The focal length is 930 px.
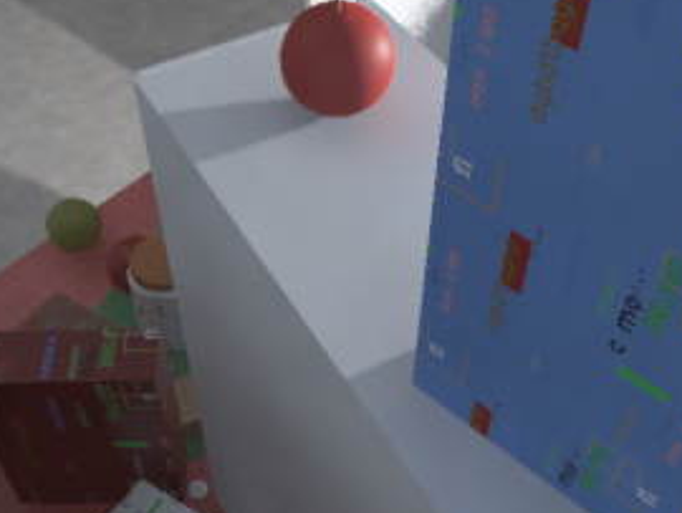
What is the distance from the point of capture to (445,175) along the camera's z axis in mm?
324

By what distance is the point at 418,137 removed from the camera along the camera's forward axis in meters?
0.54

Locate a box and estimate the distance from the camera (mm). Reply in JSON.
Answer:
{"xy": [77, 413], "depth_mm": 820}

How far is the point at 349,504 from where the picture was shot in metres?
0.49

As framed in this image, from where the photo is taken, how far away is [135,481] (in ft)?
2.98

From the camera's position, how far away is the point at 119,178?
245.0cm

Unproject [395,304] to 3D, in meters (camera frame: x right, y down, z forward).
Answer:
(0.026, 0.024, 0.450)

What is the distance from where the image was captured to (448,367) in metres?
0.39

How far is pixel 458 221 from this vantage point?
1.089 ft

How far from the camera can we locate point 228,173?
516 millimetres
